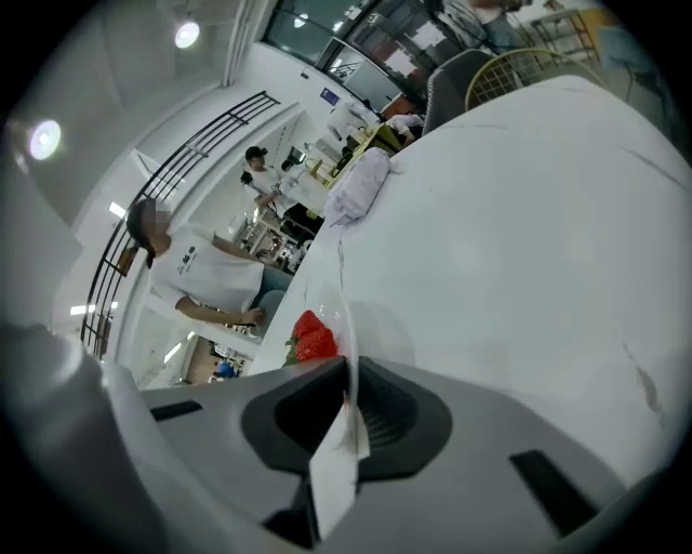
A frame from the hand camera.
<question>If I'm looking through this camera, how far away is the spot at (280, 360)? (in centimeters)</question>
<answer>30 centimeters</answer>
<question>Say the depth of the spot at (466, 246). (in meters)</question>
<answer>0.12 meters</answer>
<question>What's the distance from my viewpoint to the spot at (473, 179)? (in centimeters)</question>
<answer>14 centimeters</answer>
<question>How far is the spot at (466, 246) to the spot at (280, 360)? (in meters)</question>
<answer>0.36 meters</answer>
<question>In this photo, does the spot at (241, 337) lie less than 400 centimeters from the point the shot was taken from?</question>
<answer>yes</answer>
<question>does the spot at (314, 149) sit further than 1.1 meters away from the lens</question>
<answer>yes</answer>
